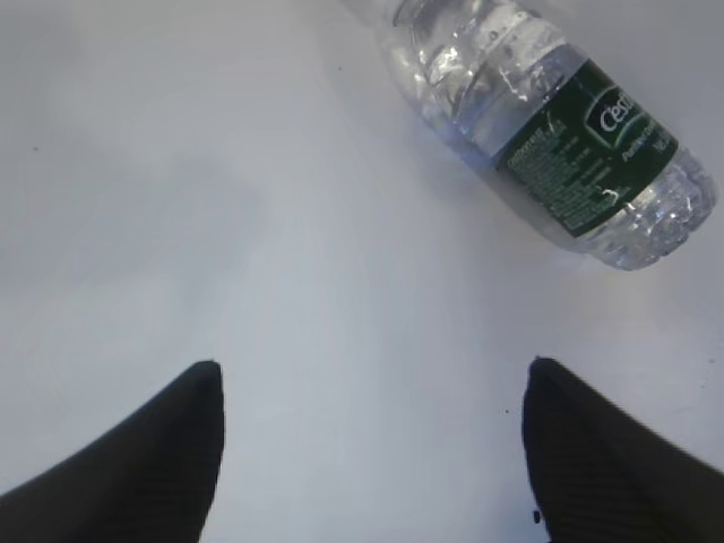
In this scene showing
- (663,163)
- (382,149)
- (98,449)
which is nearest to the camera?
(98,449)

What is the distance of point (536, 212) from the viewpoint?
28.5 cm

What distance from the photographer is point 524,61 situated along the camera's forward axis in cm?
23.5

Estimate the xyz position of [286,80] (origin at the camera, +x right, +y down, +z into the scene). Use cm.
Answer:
(-3.9, -8.9, 28.7)

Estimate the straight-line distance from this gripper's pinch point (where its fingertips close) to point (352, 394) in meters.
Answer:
0.174

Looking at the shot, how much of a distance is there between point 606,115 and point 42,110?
0.894 feet

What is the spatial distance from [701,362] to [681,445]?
0.142 feet

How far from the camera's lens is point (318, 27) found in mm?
286

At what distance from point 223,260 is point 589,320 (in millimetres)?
191

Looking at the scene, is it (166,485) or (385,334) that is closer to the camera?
(166,485)

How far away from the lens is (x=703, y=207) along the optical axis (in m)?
0.233

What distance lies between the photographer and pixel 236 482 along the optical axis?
11.50 inches

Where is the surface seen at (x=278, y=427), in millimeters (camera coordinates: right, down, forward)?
(-43, 91, 291)

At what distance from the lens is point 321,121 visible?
287 millimetres

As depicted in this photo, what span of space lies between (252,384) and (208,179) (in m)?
0.109

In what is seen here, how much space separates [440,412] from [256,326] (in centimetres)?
10.5

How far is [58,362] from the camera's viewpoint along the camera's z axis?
0.293 m

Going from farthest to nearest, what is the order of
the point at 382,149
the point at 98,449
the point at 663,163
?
the point at 382,149
the point at 663,163
the point at 98,449

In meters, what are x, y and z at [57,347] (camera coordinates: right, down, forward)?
(-0.159, 0.049, 0.293)

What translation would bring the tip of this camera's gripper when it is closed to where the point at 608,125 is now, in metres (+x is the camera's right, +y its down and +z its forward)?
(0.097, -0.084, 0.107)

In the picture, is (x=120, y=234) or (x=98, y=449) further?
(x=120, y=234)

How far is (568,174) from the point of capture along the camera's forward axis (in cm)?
23.4

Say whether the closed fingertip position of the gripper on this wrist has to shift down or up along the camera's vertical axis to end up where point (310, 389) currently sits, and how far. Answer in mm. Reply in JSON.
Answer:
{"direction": "down", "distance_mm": 39}

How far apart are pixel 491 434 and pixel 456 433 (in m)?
0.018

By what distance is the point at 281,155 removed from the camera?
28.8 centimetres

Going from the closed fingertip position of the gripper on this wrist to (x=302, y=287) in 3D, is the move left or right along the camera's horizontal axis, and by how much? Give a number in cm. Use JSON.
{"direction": "left", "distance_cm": 3.3}

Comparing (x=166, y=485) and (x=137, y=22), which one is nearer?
(x=166, y=485)
